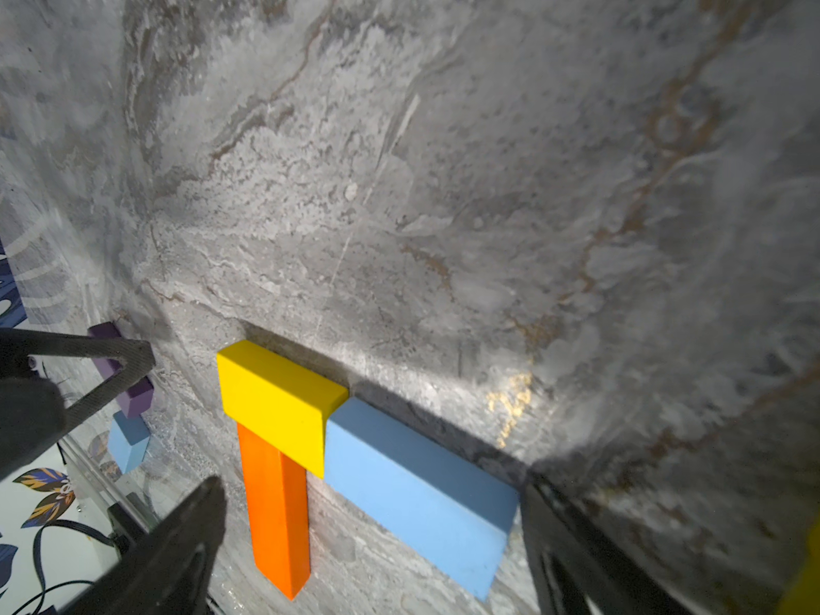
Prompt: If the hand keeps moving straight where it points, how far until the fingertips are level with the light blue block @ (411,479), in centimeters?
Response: 0.6

